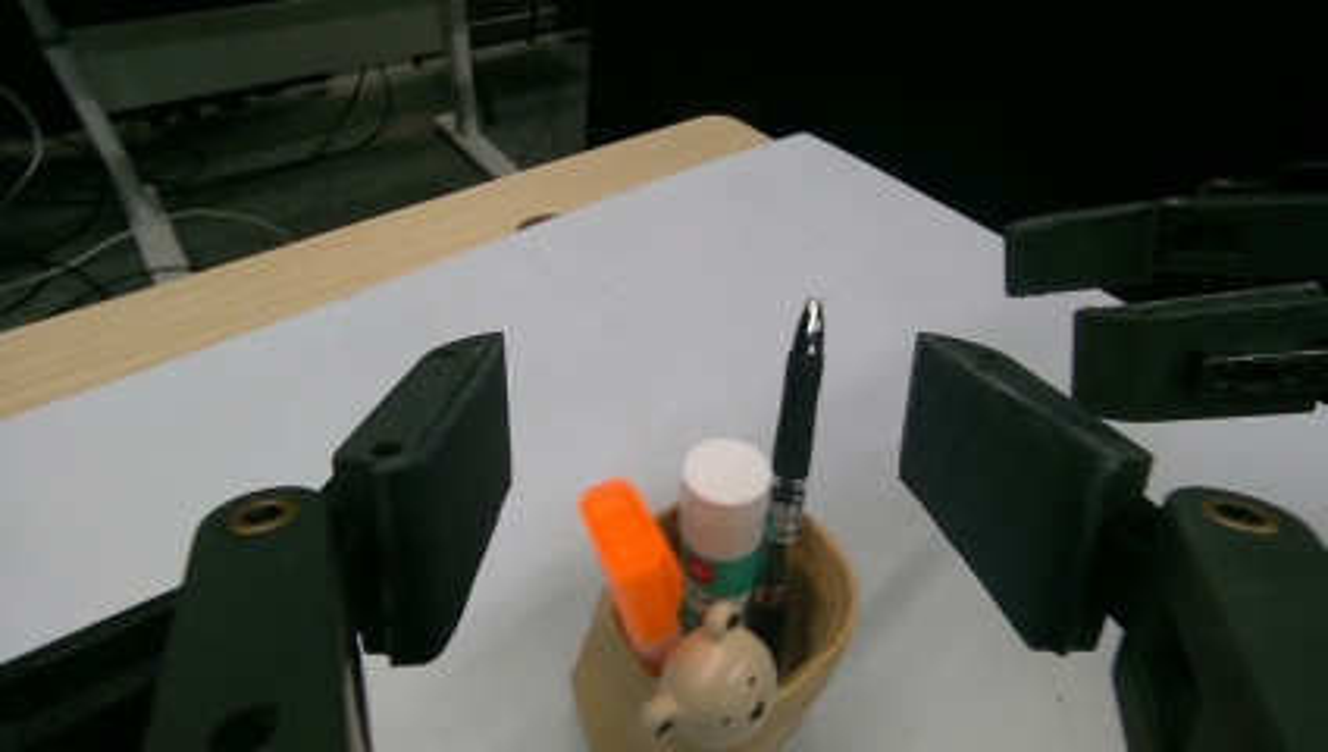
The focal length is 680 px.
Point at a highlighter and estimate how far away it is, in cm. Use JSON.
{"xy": [637, 559], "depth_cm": 14.5}
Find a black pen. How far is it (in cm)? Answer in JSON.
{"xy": [768, 615], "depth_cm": 21.7}
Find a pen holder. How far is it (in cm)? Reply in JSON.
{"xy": [612, 678], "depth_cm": 19.2}
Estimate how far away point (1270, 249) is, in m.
0.177
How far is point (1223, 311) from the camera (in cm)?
12.5
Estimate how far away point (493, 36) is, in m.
2.217
